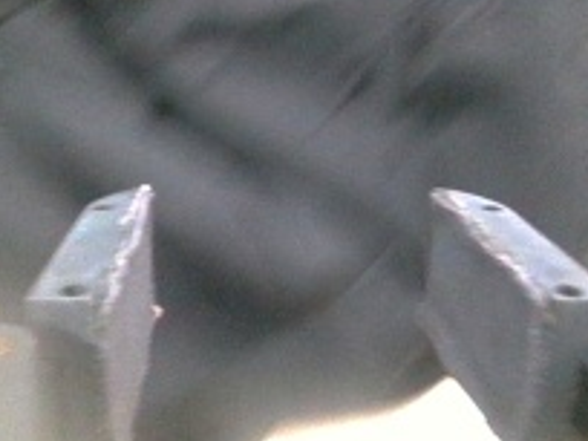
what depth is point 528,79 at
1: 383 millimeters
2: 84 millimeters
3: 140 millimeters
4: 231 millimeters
4
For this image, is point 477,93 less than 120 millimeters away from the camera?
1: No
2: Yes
1
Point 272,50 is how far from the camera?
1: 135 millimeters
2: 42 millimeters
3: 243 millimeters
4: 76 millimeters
3
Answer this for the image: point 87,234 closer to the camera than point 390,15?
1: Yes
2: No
1
